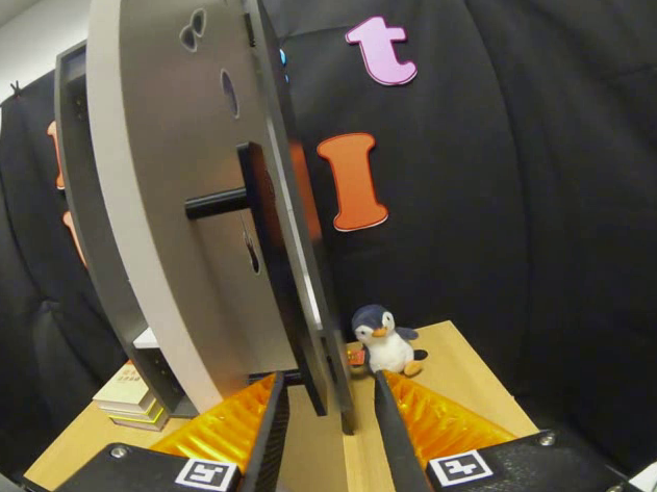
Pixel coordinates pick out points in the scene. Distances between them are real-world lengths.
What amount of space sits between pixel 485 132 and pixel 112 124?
1.023 meters

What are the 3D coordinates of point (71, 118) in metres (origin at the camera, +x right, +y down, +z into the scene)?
(-0.428, -0.240, 0.408)

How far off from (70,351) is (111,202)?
1.407 meters

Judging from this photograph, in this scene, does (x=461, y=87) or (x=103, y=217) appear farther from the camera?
(x=461, y=87)

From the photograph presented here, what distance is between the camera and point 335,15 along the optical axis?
2.660 feet

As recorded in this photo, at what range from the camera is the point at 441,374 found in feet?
2.248

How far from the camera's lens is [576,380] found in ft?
2.737

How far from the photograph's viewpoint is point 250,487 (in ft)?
0.209

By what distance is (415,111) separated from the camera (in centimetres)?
88.4

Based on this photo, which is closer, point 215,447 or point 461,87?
point 215,447

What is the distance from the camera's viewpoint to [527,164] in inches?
34.86

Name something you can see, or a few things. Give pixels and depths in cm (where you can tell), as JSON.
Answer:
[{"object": "small penguin plush", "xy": [384, 341], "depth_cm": 70.6}, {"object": "thin dark panel", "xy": [279, 253]}, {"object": "black handle bar", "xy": [217, 205]}, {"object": "wooden table", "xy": [470, 388], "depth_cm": 60.2}]

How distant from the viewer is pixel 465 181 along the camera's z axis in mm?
923

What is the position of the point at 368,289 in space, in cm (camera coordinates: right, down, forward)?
(11.8, 15.0, 100.8)

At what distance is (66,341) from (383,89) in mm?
1528

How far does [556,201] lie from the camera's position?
838 millimetres

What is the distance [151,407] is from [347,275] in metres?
0.676

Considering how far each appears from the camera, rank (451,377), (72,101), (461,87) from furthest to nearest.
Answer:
(461,87)
(451,377)
(72,101)
